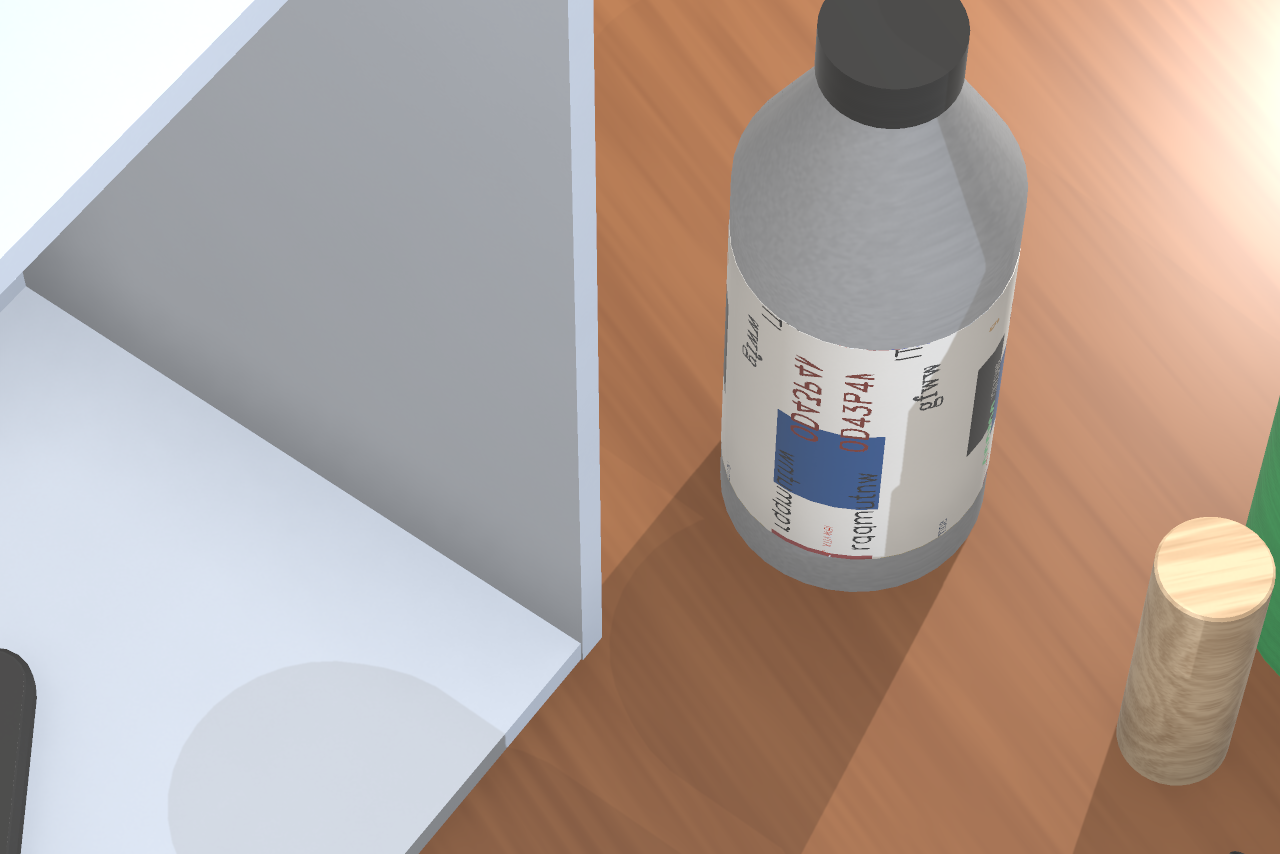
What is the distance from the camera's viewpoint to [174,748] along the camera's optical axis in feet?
2.852

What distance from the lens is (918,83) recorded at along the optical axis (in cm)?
76.3

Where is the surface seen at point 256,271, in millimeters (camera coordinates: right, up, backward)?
(-83, 33, -847)

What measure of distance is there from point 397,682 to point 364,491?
4.7 cm

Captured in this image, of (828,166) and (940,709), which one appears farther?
(940,709)

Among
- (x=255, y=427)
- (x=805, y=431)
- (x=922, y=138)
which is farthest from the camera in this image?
(x=255, y=427)

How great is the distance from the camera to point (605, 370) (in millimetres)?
930

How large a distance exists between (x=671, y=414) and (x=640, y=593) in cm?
4.9

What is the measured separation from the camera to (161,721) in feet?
2.864

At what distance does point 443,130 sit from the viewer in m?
0.748

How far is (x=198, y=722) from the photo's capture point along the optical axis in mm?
873

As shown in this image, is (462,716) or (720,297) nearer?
(462,716)

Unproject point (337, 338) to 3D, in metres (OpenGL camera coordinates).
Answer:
(-0.065, 0.019, -0.846)

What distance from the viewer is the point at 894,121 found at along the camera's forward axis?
771 millimetres

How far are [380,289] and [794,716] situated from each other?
14.5cm

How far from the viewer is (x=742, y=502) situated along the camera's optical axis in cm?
89.3

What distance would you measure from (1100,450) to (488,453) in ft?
0.526
